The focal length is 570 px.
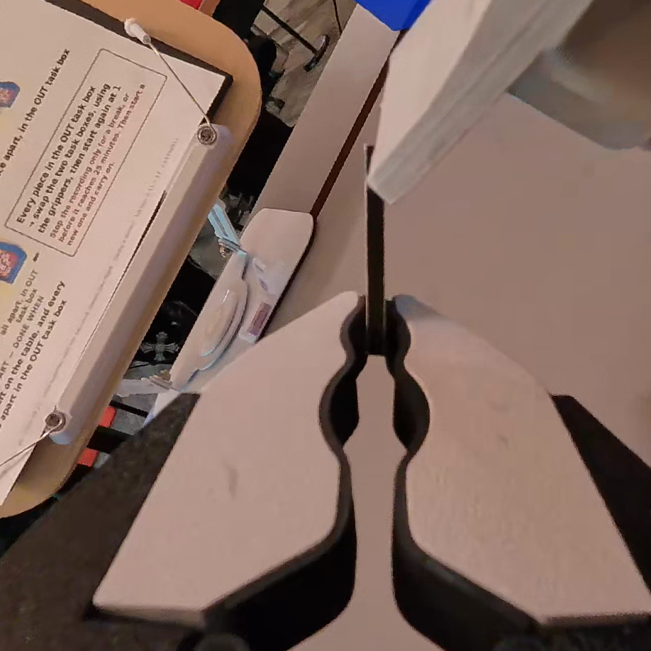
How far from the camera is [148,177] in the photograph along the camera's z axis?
36.0 centimetres

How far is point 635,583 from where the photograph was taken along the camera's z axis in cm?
6.2

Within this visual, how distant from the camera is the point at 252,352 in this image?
0.348 feet

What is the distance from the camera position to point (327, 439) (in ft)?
0.279

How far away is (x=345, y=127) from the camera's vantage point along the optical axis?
485 mm

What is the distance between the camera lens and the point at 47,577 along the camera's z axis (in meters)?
0.068
